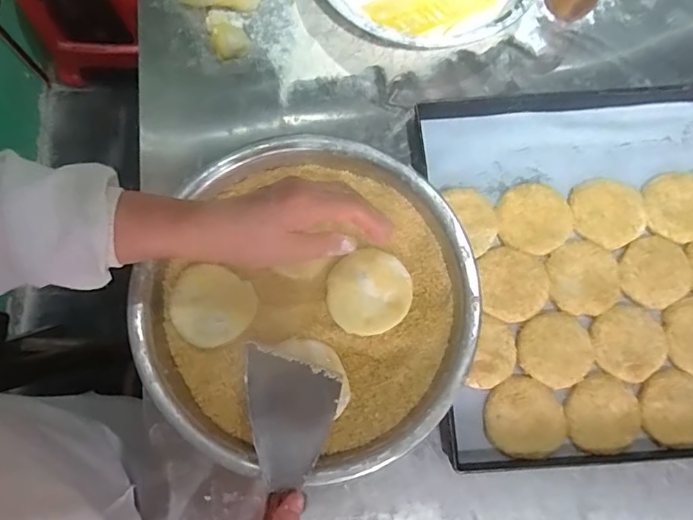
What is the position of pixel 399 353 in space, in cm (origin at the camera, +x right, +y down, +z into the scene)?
(5.3, 9.3, 50.8)

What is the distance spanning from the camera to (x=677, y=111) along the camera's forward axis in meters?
0.635

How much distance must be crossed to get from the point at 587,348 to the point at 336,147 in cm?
34.7

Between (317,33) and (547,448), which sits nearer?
(547,448)

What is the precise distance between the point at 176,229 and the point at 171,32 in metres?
0.403

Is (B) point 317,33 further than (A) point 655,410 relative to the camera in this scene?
Yes

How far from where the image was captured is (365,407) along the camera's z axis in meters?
0.492

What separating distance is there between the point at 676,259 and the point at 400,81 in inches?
15.19

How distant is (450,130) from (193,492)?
0.510m

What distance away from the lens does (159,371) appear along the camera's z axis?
47.4cm

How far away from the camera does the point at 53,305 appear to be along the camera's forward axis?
54.96 inches

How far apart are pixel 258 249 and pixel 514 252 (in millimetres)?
319

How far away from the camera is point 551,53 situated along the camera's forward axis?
2.174ft

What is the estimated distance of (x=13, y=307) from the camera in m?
1.339

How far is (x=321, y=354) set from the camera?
50.4 cm

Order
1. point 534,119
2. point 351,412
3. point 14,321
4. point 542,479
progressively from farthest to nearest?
point 14,321
point 534,119
point 542,479
point 351,412

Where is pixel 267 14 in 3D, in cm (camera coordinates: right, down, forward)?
(-10.3, -31.9, 67.2)

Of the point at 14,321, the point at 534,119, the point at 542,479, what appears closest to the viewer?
the point at 542,479

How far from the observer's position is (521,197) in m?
0.598

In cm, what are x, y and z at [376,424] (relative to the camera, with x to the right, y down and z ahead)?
(2.9, 15.6, 48.1)

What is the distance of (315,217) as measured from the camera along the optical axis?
0.394 m

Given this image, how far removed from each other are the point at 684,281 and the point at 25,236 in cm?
64.2

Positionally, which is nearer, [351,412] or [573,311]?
[351,412]
